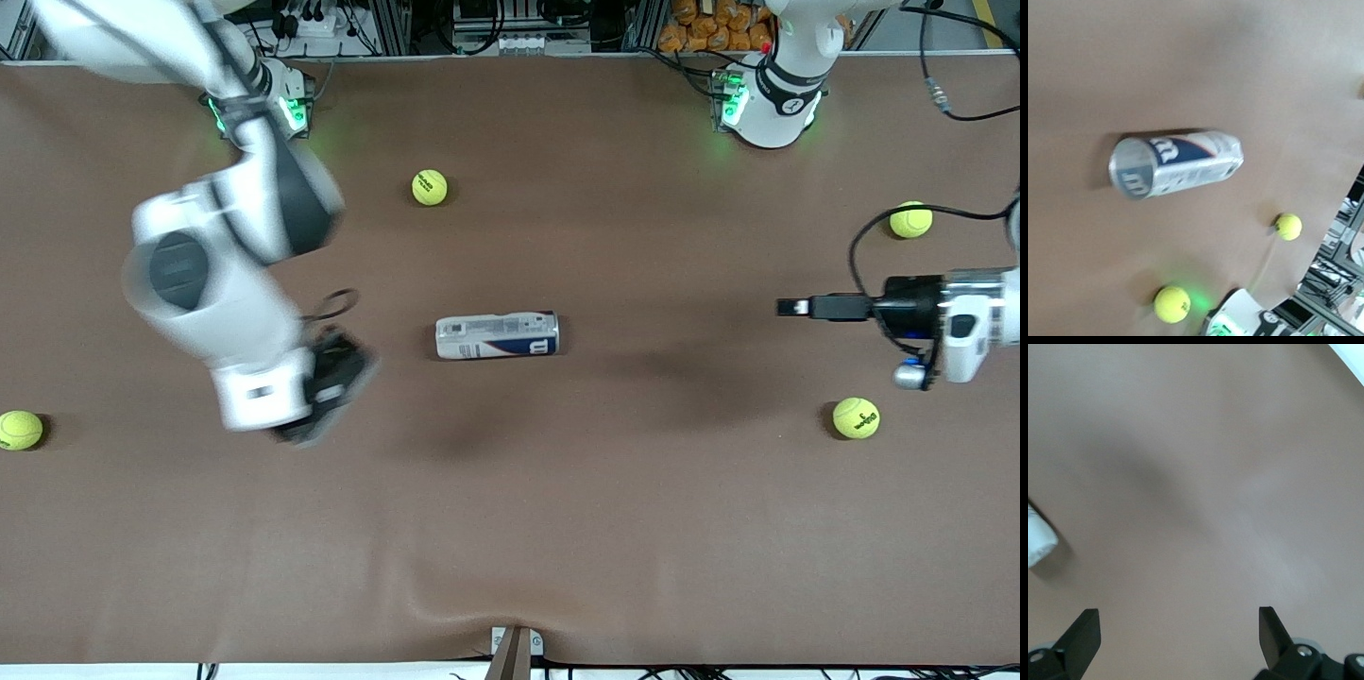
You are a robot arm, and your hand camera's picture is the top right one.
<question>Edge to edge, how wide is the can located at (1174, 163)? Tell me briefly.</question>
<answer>Measured across, the can located at (1174, 163) comes to 7.5 centimeters.</answer>
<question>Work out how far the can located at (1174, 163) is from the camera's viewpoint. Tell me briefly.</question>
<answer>From the viewpoint of this photo, the can located at (1174, 163) is 54.6 centimeters away.</answer>
